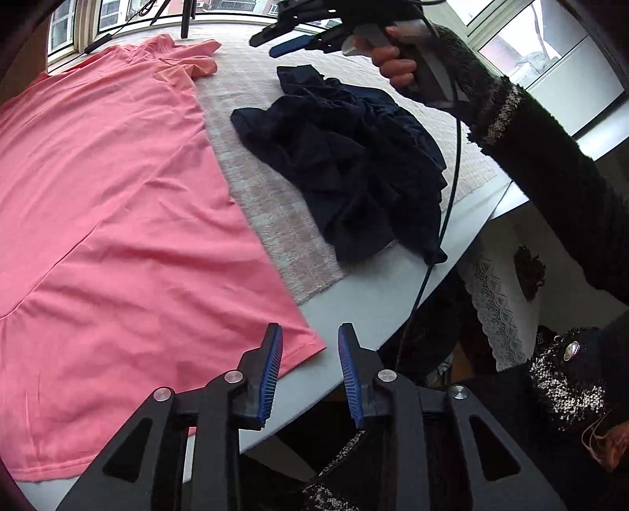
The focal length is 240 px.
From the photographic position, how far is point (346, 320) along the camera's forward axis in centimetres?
20.6

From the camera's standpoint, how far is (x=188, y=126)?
0.208 metres

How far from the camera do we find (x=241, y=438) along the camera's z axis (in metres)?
0.137

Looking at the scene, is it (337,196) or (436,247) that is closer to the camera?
(337,196)

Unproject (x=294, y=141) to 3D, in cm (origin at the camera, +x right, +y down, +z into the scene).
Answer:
(-1.7, -12.9, 22.7)

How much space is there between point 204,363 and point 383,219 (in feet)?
0.641

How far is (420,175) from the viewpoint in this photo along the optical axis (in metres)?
0.247

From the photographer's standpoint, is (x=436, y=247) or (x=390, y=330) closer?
(x=390, y=330)

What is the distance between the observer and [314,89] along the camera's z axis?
265mm

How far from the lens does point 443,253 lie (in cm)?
28.1

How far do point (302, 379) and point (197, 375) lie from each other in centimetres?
7.8

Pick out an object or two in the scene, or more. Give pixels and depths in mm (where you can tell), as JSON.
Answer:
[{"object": "checked cloth", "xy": [274, 219], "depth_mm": 212}, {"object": "table", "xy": [354, 298], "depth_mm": 217}, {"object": "dark sleeve", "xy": [550, 165]}, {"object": "crumpled navy garment", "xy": [337, 165], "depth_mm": 215}]

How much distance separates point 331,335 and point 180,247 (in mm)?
141

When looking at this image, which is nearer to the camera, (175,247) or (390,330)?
(175,247)

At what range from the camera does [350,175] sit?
21.1 cm

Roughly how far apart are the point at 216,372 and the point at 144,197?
0.512 feet

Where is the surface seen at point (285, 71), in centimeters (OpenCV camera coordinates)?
(-3.9, -30.6, 28.9)

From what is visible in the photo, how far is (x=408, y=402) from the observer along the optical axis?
0.201 feet
